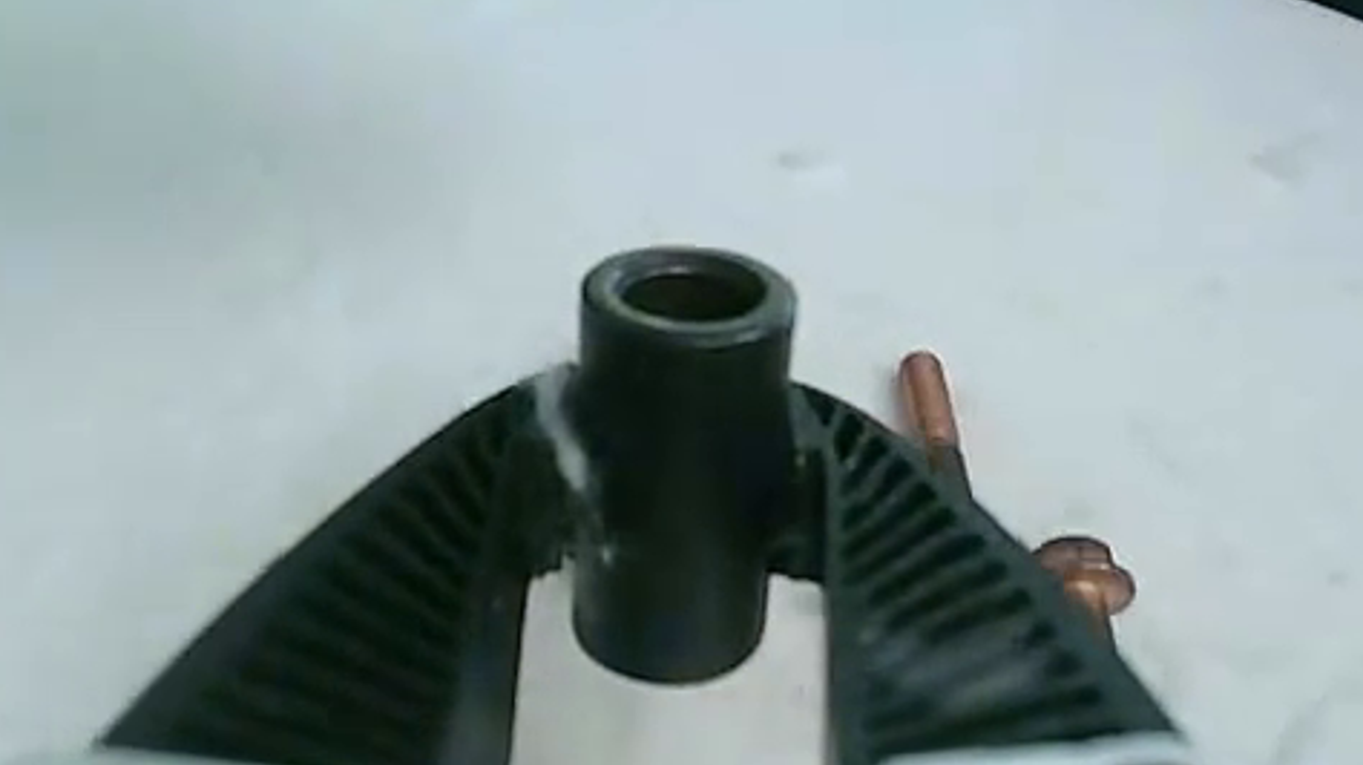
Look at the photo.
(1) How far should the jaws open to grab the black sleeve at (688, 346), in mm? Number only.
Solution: 22
